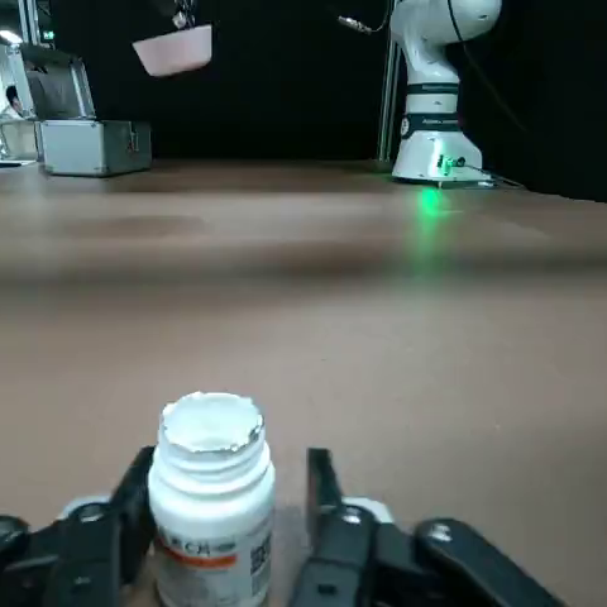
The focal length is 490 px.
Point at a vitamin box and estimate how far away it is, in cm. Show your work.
Pixel: (210, 500)
Edges: (149, 499), (273, 499)
Span in pixels = 273 - 149 = 124 px
Physical span ≈ 3.0 cm
Depth = focal length * physical span / span in pixels = 490 * 3.0 / 124 = 11.9 cm
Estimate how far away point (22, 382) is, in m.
0.249
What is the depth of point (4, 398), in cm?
23.4
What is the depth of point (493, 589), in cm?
8.2
